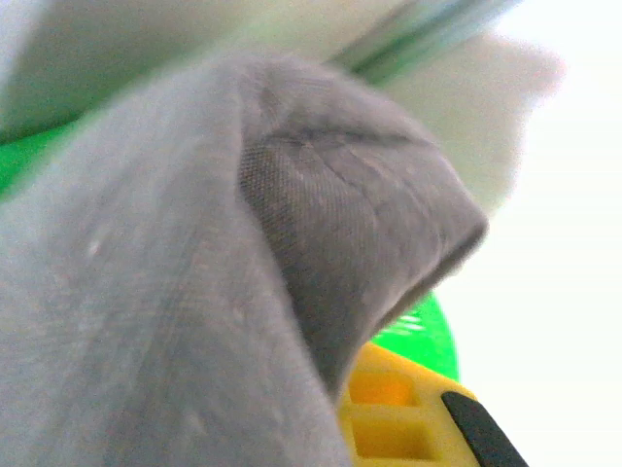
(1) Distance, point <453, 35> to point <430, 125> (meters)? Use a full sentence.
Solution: Point <453, 35> and point <430, 125> are 0.059m apart.
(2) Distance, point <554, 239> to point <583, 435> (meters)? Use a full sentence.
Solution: Point <554, 239> and point <583, 435> are 0.170m apart.
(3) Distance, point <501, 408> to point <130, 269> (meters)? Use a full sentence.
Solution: Point <501, 408> and point <130, 269> are 0.369m apart.
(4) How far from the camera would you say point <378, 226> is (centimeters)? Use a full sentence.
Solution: The z-distance from the camera to point <378, 226> is 8.0cm.
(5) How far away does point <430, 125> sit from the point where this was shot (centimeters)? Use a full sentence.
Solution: In this image, the depth of point <430, 125> is roughly 26.1cm.
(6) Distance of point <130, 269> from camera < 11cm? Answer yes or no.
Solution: yes
